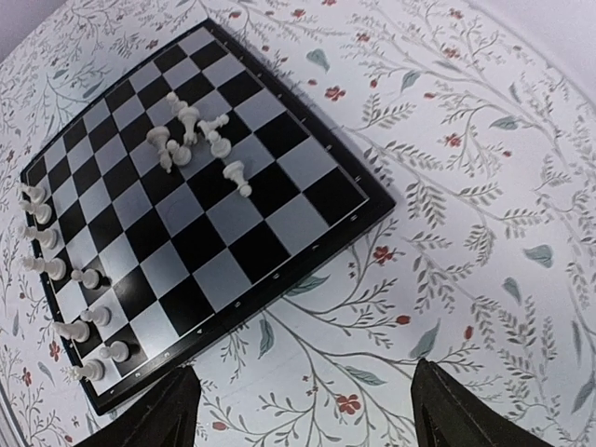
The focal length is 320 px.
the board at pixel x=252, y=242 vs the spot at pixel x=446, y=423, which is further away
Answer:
board at pixel x=252, y=242
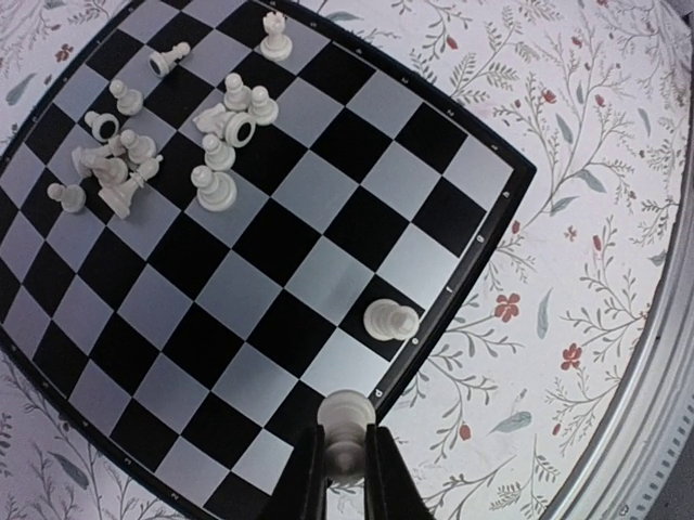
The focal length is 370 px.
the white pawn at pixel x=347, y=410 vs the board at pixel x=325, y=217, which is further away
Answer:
board
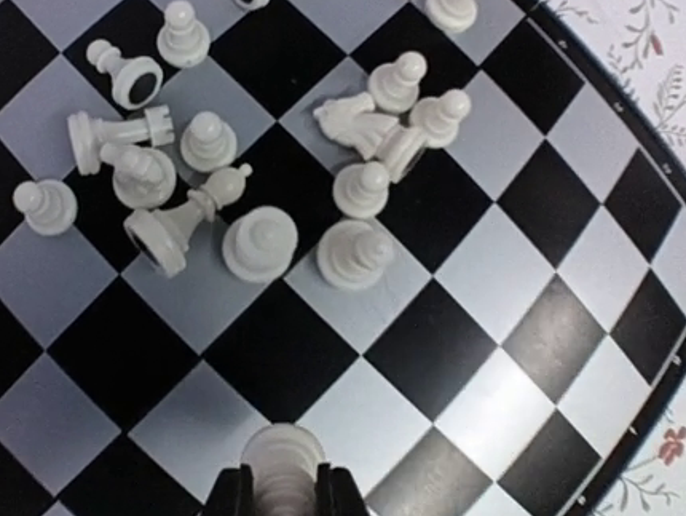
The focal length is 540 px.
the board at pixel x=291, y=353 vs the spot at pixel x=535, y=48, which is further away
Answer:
spot at pixel x=535, y=48
